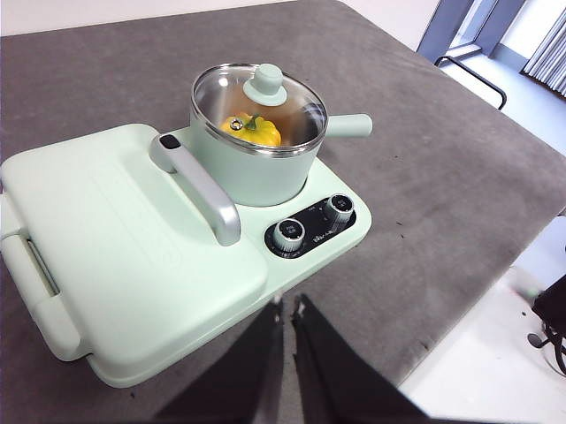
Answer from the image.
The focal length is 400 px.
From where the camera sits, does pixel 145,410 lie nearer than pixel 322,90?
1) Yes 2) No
1
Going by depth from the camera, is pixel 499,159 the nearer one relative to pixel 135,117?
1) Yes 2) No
2
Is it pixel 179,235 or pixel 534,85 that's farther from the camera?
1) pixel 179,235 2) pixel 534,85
2
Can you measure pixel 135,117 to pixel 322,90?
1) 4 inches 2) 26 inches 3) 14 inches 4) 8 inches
3
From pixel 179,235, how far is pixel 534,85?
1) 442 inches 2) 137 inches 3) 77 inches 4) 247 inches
2
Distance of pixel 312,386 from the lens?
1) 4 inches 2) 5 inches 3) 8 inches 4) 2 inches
1
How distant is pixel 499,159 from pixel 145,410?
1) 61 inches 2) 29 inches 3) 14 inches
2
